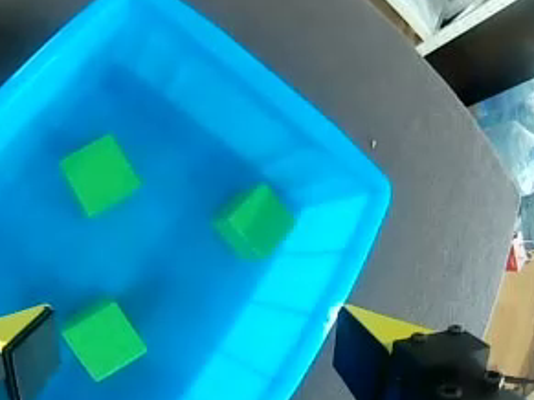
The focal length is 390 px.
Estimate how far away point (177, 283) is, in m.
0.203
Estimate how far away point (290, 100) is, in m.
0.177
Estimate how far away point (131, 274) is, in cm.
19.7
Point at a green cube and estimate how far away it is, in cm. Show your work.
Pixel: (101, 178)
Edges: (84, 145), (114, 202)
Apparent size = √((114 − 84)² + (202 − 145)²) = 64 px
Physical size ≈ 3.0 cm
Distance from the camera = focal length × physical size / apparent size = 390 × 3.0 / 64 = 18.3 cm
